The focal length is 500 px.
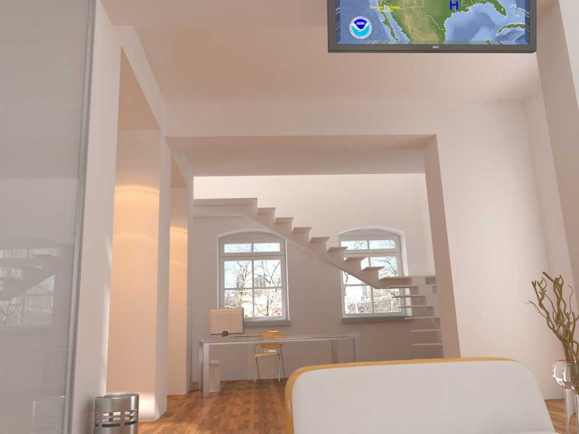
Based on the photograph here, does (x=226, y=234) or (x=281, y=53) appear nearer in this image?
(x=281, y=53)

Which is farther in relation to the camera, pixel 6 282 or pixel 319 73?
pixel 319 73

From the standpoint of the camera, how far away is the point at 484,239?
18.5 feet

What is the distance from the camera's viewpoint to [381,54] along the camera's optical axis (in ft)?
16.0

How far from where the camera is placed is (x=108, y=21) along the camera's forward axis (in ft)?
11.6

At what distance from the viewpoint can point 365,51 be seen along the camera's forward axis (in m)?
3.27

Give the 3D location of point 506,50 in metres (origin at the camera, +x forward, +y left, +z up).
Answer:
(3.31, -1.43, 1.10)

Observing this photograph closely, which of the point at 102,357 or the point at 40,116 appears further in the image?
the point at 102,357

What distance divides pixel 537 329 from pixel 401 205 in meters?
4.63

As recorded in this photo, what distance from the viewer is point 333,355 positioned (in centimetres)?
815

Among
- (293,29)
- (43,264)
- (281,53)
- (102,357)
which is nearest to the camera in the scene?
(43,264)

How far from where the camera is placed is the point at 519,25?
10.9 feet

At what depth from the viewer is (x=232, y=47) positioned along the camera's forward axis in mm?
4667

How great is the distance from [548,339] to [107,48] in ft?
16.9

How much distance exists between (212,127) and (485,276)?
11.4ft

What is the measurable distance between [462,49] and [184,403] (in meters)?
4.92

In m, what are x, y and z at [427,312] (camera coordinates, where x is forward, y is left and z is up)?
(7.62, -2.10, -1.45)

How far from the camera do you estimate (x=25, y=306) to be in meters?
2.21

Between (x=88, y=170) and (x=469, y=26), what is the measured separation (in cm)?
260

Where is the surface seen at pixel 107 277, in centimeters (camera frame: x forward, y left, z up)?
(339, 123, -41)

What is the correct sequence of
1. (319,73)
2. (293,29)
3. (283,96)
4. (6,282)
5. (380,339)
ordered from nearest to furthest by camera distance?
(6,282) < (293,29) < (319,73) < (283,96) < (380,339)

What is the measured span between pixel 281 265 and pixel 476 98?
16.6ft

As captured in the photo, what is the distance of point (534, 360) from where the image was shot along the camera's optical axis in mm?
5359
